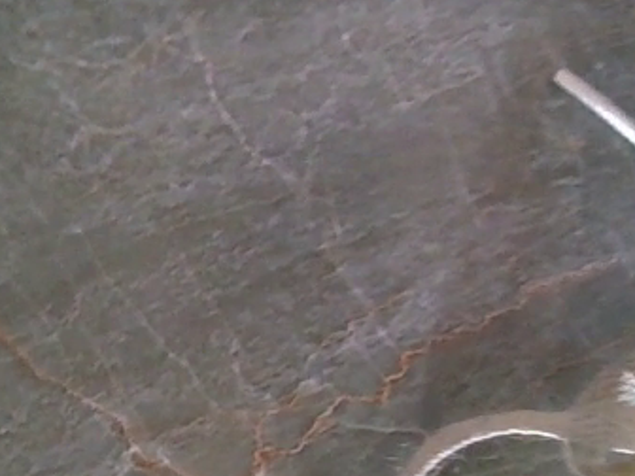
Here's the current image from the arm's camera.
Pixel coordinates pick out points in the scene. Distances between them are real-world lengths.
* **Euclidean distance pixel 171,153 to pixel 146,342:** 2.6 cm
* **Euclidean distance pixel 624,53 to pixel 267,70:** 5.2 cm
* **Euclidean distance pixel 452,263 to pixel 12,327:** 6.2 cm
* **estimated depth of pixel 452,263:** 10.8 cm
